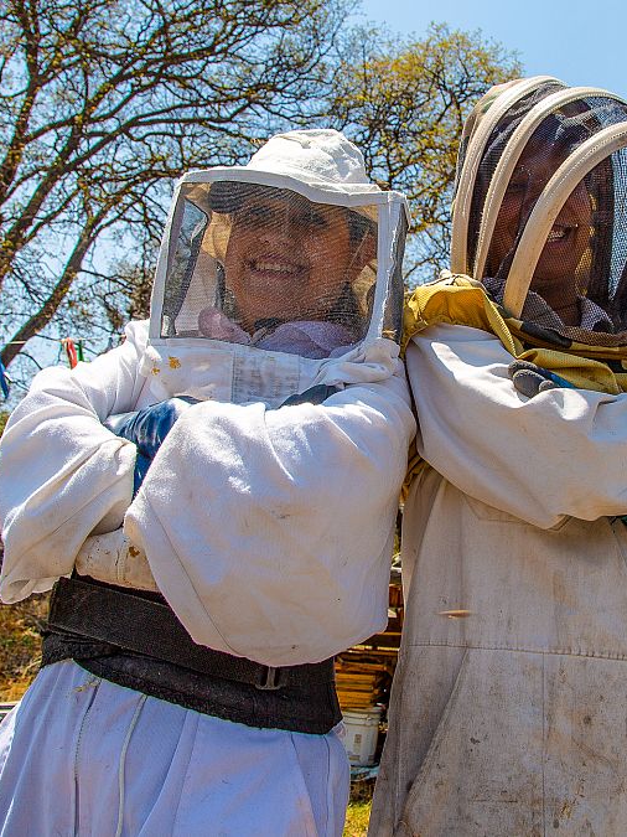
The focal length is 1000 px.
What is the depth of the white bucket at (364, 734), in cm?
609.4
